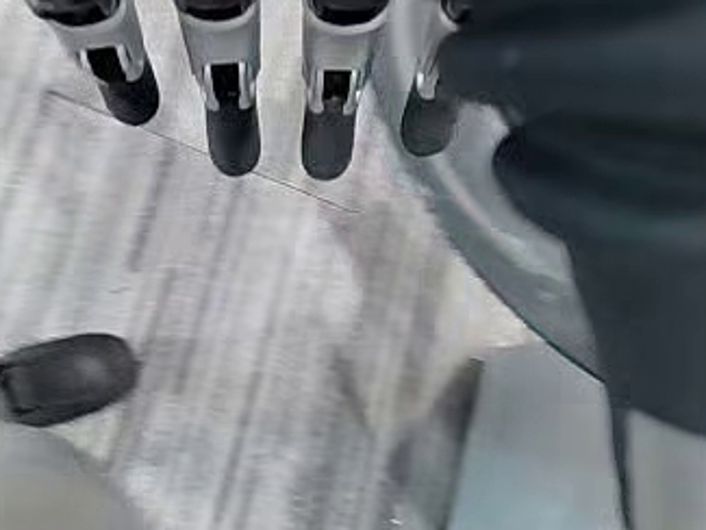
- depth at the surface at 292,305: 59.4 cm
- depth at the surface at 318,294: 60.5 cm
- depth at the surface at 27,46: 54.2 cm
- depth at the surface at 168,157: 57.2 cm
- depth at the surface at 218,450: 55.1 cm
